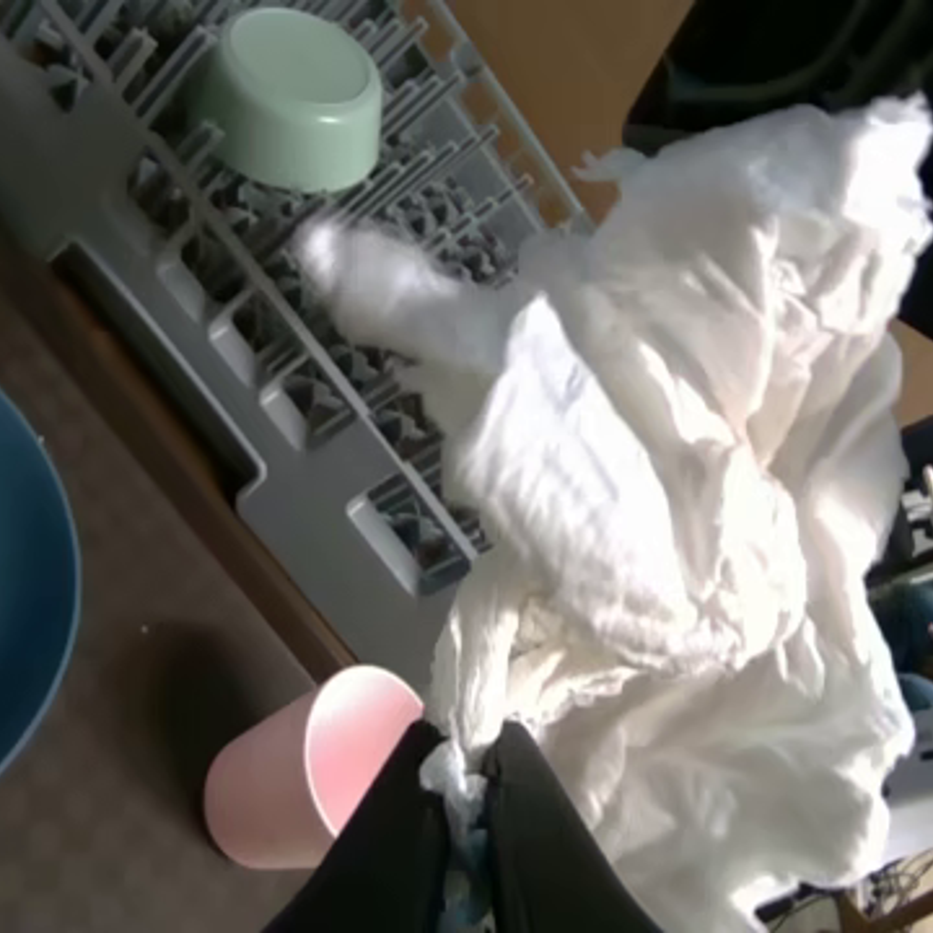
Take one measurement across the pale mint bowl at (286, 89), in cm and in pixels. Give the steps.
Real size: about 10.8 cm
Edge pixels: (210, 54), (377, 149)
Size in the image = sqrt((377 - 210)^2 + (149 - 54)^2) = 192 px
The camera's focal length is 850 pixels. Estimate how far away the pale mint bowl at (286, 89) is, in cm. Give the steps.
Distance from the camera = focal length * real size / size in the image = 850 * 10.8 / 192 = 47.8 cm
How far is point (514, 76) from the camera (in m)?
0.850
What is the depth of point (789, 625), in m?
0.124
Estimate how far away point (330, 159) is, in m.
0.496
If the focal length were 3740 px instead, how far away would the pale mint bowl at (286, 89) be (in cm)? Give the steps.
Distance from the camera = focal length * real size / size in the image = 3740 * 10.8 / 192 = 210.4 cm
